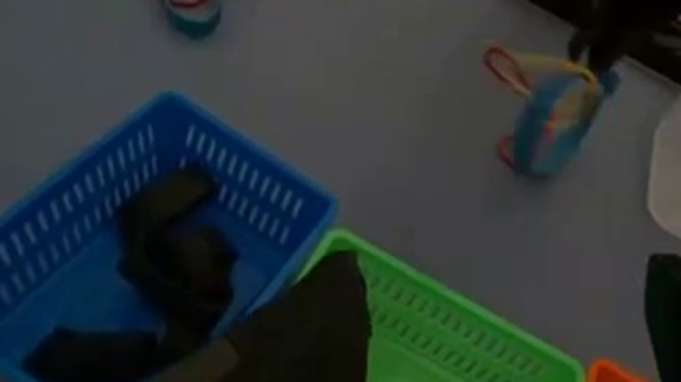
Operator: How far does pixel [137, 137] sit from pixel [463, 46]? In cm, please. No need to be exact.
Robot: approx. 28 cm
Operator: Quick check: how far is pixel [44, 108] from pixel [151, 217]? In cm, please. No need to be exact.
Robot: approx. 11 cm
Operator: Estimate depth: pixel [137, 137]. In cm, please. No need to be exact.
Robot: approx. 37 cm
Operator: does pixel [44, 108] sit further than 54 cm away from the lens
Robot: no
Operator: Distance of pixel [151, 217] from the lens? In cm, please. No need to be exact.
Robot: approx. 36 cm
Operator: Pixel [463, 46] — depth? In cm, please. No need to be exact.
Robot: approx. 54 cm
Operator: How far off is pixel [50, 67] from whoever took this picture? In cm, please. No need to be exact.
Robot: approx. 44 cm
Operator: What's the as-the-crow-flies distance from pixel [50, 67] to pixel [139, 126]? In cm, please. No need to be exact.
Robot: approx. 11 cm
